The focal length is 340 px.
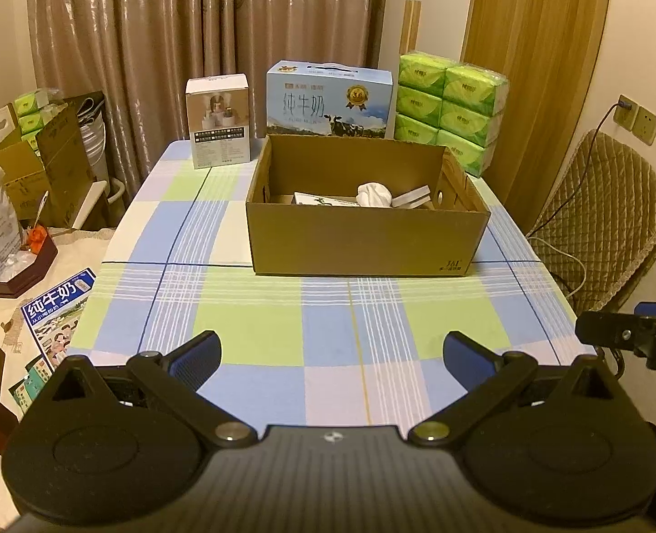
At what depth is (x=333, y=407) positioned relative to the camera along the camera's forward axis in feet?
1.182

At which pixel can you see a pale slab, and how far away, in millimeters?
(413,197), 576 millimeters

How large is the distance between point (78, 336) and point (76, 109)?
1.303 meters

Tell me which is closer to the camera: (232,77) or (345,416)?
(345,416)

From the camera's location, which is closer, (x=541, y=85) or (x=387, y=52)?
(x=541, y=85)

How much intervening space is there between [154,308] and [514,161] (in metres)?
1.042

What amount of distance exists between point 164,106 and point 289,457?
1.808 meters

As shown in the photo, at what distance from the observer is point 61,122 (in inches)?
35.10

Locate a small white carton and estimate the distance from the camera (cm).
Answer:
(219, 121), 63.6 cm

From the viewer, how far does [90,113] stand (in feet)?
3.654

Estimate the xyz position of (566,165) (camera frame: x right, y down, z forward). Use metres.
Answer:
(0.818, -0.338, 0.918)

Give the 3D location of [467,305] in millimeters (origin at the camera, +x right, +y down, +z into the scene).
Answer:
(209, 60, 480)

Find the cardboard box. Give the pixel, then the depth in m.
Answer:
(363,235), 0.448 m

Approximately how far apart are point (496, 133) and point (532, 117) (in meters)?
0.254

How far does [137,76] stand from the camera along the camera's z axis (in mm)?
1242

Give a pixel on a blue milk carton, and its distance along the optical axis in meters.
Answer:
[328, 100], 0.661 meters

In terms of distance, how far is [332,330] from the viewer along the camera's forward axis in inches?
17.25

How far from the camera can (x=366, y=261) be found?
48.5cm

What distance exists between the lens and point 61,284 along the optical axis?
64.4cm

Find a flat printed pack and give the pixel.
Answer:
(324, 200)

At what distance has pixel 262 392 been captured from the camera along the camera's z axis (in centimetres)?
36.6

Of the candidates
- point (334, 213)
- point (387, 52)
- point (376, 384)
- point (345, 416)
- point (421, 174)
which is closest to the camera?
point (345, 416)
